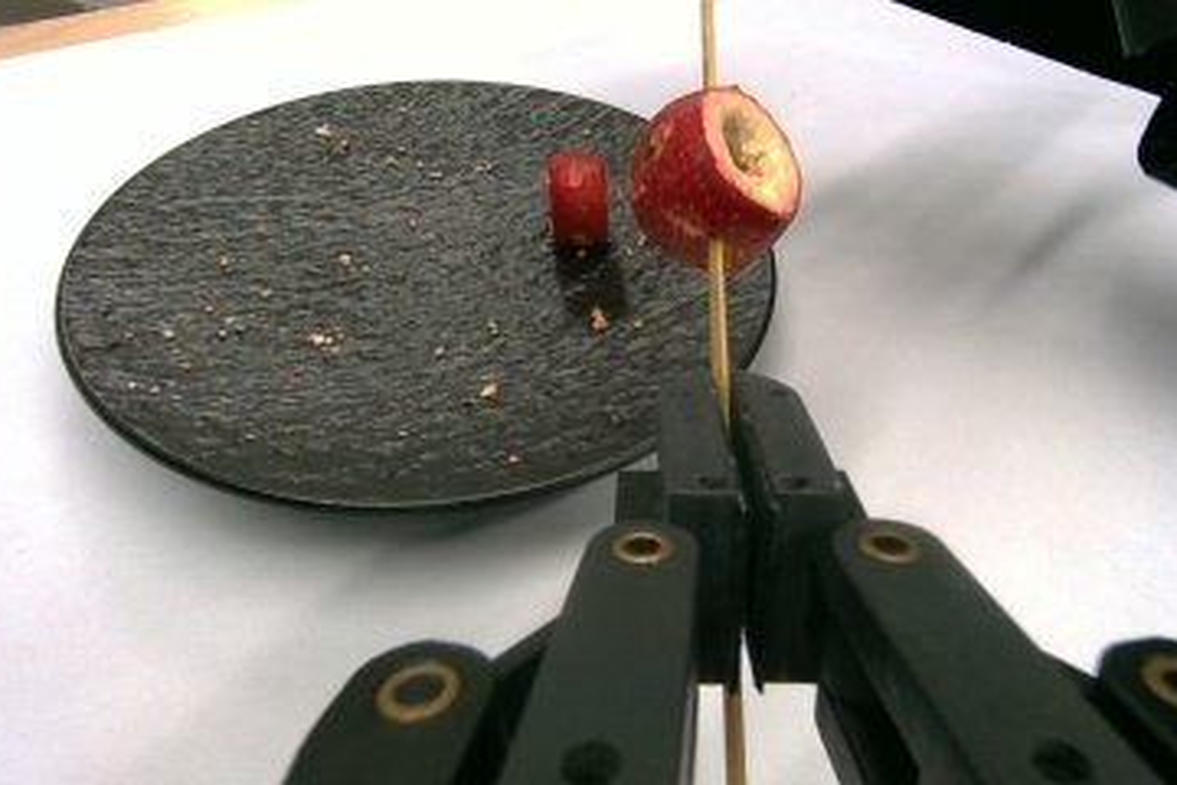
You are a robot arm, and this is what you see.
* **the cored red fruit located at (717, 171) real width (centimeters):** 2.7
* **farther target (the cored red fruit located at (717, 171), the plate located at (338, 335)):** plate
